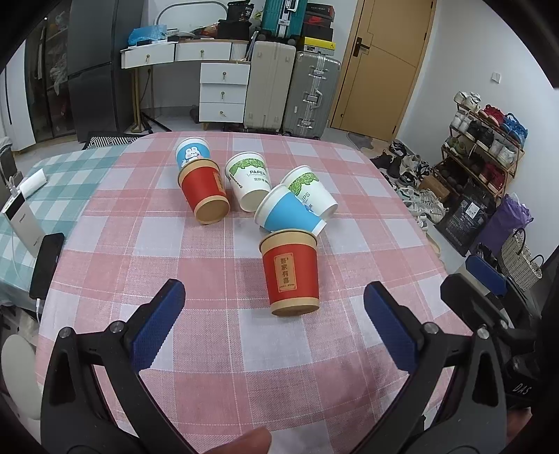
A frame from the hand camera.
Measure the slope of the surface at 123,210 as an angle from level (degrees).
0
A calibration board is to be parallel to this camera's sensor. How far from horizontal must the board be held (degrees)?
44
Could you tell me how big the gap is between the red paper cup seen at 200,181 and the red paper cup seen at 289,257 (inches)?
3.4
